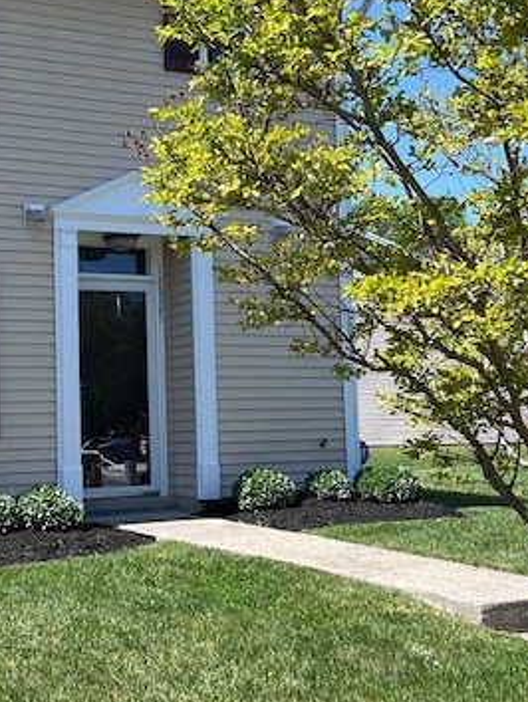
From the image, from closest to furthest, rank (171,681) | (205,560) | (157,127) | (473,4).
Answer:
1. (473,4)
2. (171,681)
3. (205,560)
4. (157,127)

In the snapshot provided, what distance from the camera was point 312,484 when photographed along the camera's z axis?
1172 centimetres

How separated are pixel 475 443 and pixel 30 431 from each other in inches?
287

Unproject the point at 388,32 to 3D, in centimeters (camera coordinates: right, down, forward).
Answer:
(39, -102, 369)

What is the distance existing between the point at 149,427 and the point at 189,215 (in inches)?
304

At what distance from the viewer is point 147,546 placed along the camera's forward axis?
879cm

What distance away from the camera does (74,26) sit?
11.0m

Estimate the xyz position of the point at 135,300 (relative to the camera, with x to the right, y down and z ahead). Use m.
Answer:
(-1.32, -0.52, 11.65)

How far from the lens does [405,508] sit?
1119 cm

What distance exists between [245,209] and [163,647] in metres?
2.75

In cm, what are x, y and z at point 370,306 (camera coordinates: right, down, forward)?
(33, -14, 357)

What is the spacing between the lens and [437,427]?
4.15 metres

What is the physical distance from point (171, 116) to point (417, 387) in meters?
1.26

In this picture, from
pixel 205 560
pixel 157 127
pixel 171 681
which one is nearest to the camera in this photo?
pixel 171 681

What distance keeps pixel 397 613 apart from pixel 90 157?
20.0 feet

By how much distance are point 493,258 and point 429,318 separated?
39cm

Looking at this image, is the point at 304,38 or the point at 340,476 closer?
the point at 304,38

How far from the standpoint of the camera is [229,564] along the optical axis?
25.7 feet

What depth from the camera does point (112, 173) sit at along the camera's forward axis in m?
11.2

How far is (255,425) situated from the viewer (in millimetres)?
11770

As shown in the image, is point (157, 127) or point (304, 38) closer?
point (304, 38)

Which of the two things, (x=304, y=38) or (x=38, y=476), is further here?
(x=38, y=476)

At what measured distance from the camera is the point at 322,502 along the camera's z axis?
11.4 meters
